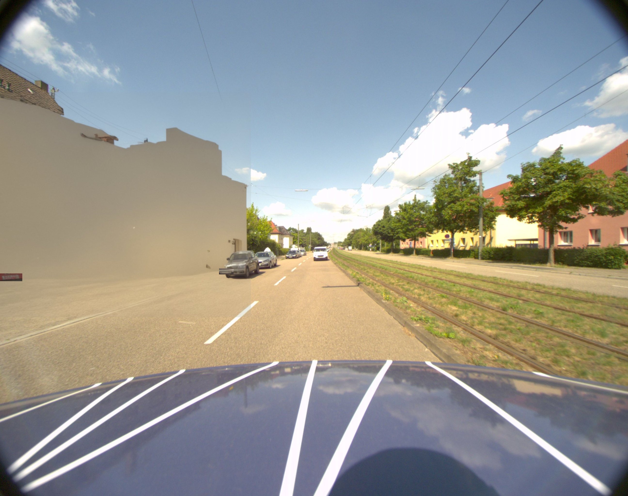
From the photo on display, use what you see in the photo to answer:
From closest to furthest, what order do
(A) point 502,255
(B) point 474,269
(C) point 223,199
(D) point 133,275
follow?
(D) point 133,275 < (B) point 474,269 < (A) point 502,255 < (C) point 223,199

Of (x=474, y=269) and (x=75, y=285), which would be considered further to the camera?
(x=474, y=269)

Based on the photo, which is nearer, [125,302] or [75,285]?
[125,302]

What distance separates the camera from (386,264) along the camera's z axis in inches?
862

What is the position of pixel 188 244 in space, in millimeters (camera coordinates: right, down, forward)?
(-12845, -625, 22314)

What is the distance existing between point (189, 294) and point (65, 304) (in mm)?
3545

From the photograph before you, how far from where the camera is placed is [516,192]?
18.1m

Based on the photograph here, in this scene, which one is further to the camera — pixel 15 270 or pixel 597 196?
pixel 597 196

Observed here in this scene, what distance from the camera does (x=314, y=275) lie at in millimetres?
13494

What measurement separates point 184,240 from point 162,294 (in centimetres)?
1535

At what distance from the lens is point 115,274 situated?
11.1 meters

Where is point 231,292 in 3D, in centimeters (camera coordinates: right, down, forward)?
(-341, 170, 894)

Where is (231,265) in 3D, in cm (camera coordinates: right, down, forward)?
(-430, 77, 1137)

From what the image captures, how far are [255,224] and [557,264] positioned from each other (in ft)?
110

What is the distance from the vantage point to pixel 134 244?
1574cm

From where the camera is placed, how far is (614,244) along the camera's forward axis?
15063 mm

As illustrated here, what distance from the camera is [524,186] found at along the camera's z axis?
693 inches

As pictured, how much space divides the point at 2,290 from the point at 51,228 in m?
5.25

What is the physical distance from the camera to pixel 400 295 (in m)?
7.81

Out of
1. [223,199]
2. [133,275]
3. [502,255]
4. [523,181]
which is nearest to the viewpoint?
[133,275]

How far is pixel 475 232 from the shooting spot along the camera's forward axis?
28.7 metres

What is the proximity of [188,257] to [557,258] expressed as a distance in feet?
107

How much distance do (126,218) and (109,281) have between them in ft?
18.1
